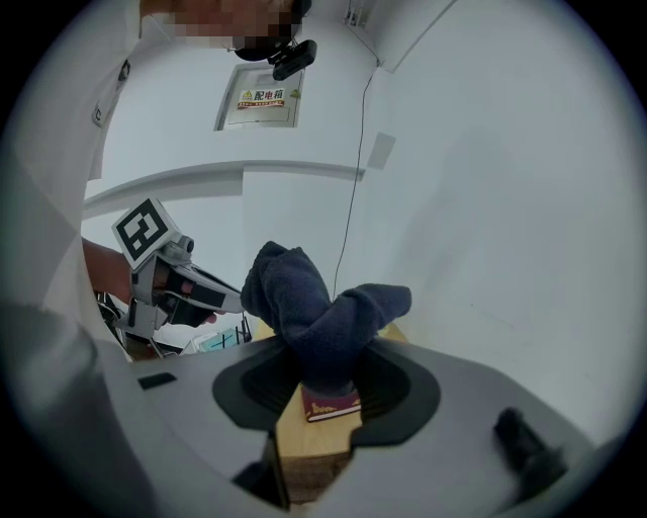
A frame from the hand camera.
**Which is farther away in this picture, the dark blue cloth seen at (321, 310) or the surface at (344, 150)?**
The surface at (344, 150)

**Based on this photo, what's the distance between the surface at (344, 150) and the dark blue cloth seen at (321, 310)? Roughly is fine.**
87 centimeters

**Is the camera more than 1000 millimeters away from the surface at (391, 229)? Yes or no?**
No

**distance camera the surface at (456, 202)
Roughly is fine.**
37 centimeters

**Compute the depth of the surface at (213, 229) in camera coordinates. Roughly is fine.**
84 centimeters

